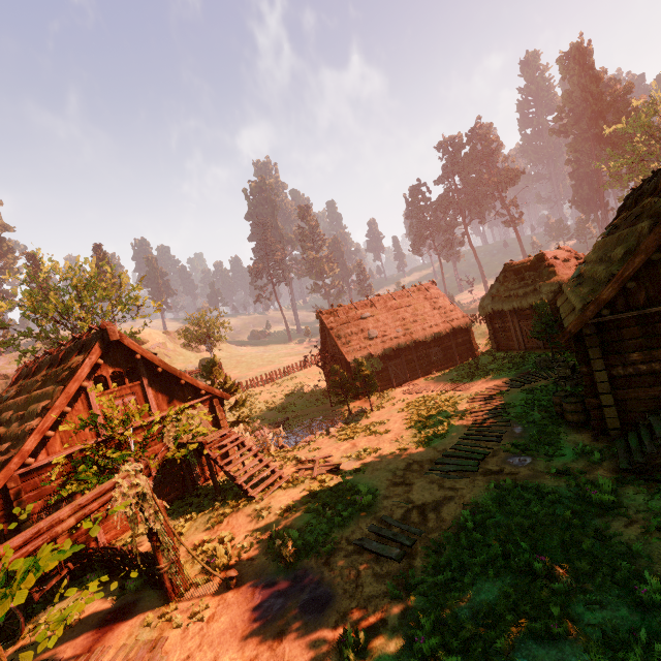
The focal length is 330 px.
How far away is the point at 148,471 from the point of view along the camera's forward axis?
842 centimetres

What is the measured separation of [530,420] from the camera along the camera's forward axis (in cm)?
1285

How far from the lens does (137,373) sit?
47.8 feet

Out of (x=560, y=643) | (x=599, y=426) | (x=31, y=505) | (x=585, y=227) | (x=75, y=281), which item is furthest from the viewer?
(x=585, y=227)

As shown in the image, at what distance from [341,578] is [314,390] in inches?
1068

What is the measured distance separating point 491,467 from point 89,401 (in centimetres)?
1470

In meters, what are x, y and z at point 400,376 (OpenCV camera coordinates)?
(5.93, 3.91, 28.09)

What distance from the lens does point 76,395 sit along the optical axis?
12.6 m

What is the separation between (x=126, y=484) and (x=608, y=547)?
10178 millimetres

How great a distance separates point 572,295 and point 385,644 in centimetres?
1328

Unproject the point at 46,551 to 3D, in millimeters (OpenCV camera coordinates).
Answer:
(-2314, 1800, 2697)

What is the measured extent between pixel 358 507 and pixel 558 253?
2282 cm

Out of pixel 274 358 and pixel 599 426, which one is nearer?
pixel 599 426

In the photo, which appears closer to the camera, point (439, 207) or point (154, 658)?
point (154, 658)

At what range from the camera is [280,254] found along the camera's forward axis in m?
76.4

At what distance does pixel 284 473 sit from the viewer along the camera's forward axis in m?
14.0

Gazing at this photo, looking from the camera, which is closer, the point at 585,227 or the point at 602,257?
the point at 602,257

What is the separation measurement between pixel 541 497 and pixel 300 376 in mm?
32416

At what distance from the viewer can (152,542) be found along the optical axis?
8.21 metres

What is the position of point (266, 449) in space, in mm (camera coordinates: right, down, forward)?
(-3679, 6909, 19141)

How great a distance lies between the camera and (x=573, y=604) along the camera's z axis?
5.50 m

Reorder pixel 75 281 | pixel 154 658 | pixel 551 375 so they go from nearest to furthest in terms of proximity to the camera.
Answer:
1. pixel 154 658
2. pixel 551 375
3. pixel 75 281

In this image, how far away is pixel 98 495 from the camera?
23.4 ft
